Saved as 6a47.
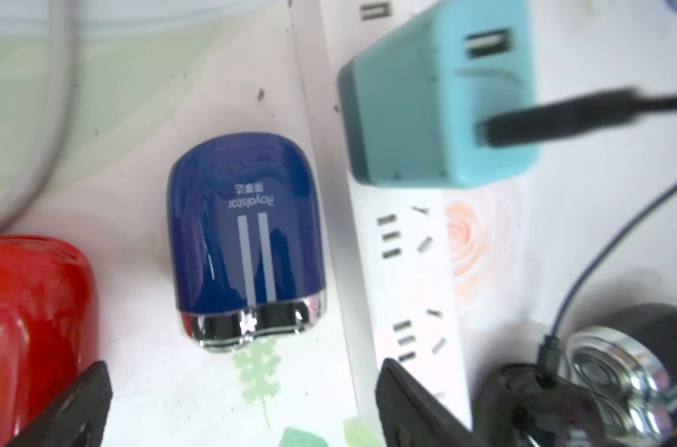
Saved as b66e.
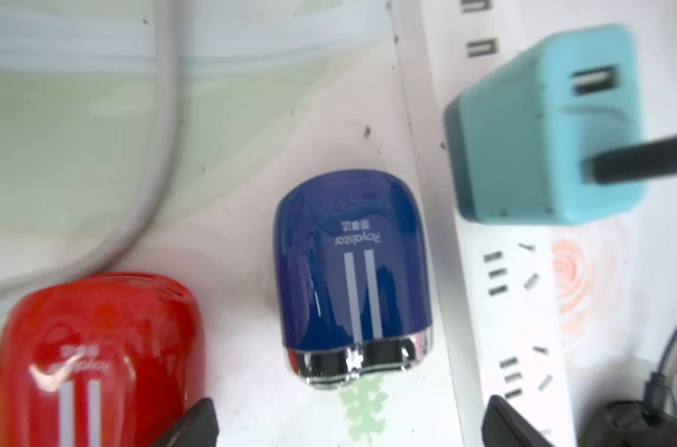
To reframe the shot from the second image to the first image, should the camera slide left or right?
right
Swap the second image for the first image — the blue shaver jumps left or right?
left
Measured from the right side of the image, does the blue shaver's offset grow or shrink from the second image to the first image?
grow
